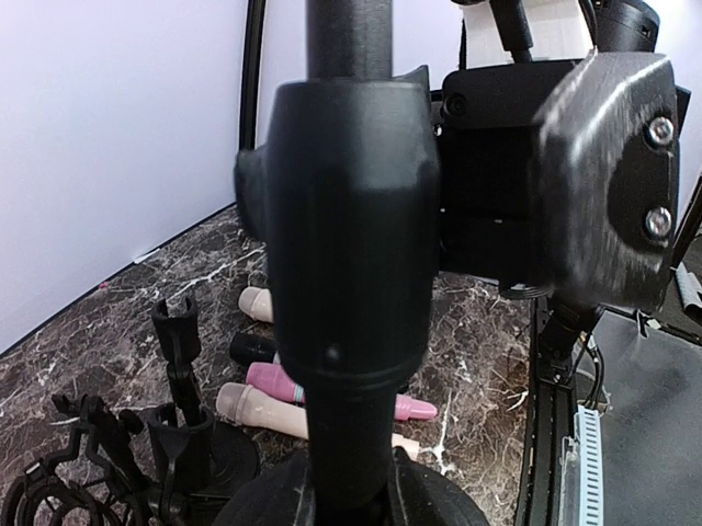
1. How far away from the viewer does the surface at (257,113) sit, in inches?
33.8 inches
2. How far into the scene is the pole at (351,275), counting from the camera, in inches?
1.9 inches
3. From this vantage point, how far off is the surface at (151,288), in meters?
0.585 meters
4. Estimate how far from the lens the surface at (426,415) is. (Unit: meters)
0.430 meters
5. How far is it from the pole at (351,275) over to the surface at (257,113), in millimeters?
917 millimeters
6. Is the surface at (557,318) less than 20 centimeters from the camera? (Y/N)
N
